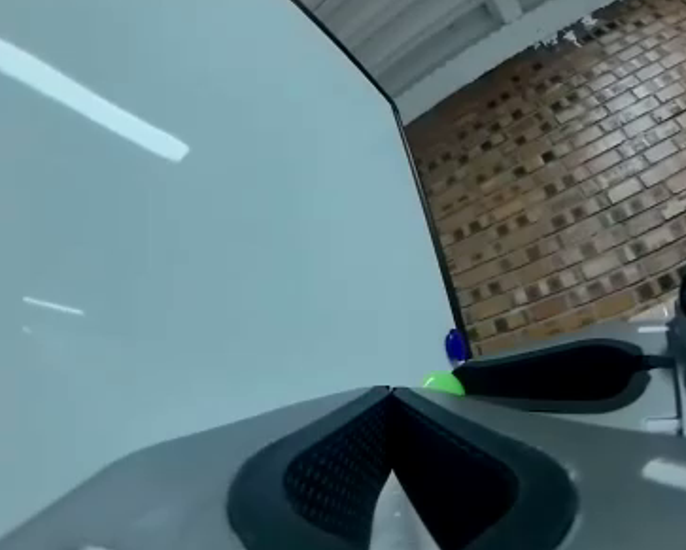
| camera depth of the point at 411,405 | 9 cm |
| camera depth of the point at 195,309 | 9 cm |
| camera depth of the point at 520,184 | 84 cm |
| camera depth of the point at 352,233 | 18 cm |
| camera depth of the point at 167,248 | 9 cm |
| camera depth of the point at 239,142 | 13 cm |
